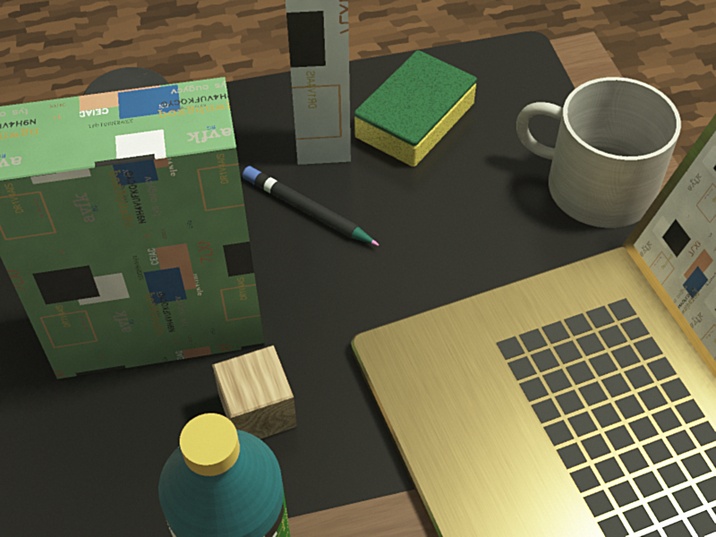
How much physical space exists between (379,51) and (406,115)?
4.268 feet

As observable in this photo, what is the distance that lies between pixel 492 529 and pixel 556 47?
0.500 m

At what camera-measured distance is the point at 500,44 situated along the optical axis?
98.8cm

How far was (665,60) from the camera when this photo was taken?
2.125 m

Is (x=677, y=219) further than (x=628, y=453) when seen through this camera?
Yes

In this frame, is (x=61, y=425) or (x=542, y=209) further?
(x=542, y=209)

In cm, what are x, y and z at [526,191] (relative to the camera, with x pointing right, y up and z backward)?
(14.4, 6.6, -87.6)

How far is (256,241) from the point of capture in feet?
2.770

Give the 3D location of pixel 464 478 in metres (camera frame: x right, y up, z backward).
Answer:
(0.073, -0.144, -0.703)

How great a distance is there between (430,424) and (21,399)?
11.84 inches

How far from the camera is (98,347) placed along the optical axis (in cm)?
74.4

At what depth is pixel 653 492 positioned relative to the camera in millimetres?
695

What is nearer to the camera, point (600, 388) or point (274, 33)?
point (600, 388)

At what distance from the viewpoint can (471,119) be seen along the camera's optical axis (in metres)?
0.927

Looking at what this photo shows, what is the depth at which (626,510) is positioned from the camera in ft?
2.256

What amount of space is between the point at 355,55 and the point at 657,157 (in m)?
1.416

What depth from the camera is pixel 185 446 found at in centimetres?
53.7
